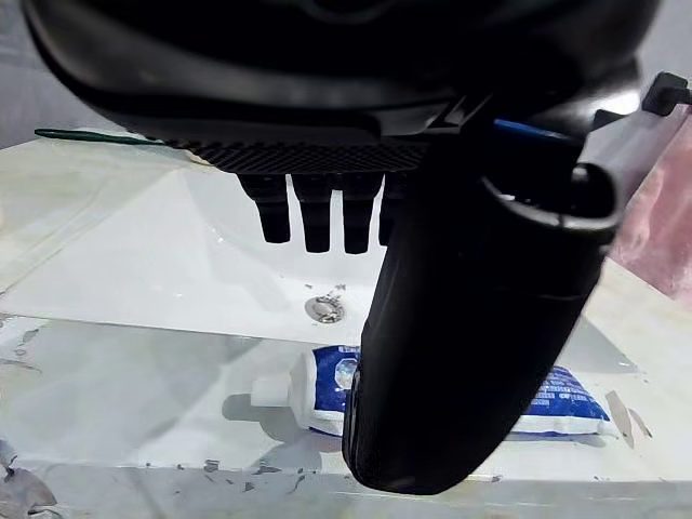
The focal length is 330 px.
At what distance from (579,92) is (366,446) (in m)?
0.08

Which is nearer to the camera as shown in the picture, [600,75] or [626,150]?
[600,75]

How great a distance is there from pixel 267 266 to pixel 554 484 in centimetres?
40.2

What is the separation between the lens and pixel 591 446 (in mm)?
197

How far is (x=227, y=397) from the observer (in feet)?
0.56

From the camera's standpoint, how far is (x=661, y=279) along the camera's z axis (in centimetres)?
67.2

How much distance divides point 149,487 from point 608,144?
0.75m

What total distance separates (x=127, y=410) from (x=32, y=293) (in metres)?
0.11

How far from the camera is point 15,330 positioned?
175 mm

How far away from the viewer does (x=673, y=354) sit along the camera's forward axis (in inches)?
11.89

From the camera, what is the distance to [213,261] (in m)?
0.43

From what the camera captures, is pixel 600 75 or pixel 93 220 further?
pixel 93 220

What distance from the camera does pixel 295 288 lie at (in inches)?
18.86

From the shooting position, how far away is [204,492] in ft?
0.45

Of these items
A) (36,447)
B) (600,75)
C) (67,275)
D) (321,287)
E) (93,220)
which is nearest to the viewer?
(600,75)

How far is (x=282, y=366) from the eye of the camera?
19.2 cm

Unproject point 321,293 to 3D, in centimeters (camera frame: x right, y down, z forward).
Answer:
(-5.9, 3.4, 48.4)

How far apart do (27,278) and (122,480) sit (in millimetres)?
163

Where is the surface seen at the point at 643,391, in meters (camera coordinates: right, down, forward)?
(0.214, 0.093, 0.250)

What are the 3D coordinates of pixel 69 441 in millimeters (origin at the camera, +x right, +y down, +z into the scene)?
(-123, 72, 138)

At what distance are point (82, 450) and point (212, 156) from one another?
0.480ft

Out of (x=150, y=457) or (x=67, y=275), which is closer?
(x=150, y=457)

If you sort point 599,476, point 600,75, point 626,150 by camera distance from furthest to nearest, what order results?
point 626,150, point 599,476, point 600,75
